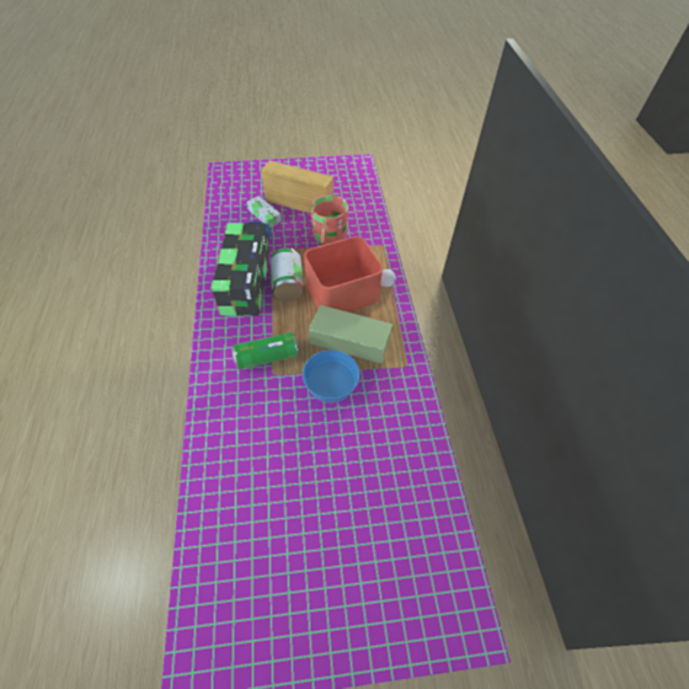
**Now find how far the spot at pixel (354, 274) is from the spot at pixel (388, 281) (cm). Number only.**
9.4

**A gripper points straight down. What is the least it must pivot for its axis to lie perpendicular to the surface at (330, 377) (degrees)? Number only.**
0

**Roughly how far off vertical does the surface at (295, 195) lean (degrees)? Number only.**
0

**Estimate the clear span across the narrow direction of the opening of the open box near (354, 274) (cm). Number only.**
12.5

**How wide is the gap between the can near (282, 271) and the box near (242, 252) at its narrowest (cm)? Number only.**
1.4

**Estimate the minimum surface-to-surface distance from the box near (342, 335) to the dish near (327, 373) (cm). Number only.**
2.1

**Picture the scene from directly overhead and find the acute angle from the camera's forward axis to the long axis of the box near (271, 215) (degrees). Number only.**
42

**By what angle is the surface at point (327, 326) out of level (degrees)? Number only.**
1

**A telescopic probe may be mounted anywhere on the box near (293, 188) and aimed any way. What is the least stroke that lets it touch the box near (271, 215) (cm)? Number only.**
1.9

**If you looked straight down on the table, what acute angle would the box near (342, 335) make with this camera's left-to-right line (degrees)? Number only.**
18

